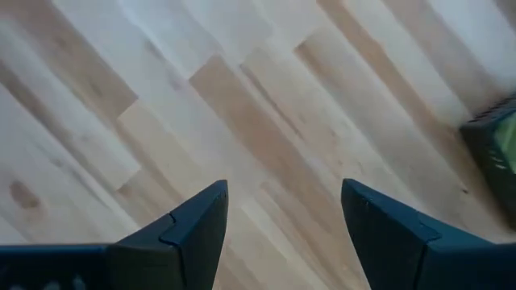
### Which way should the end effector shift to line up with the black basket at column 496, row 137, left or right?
right

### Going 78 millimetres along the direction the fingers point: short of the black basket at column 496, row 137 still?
yes

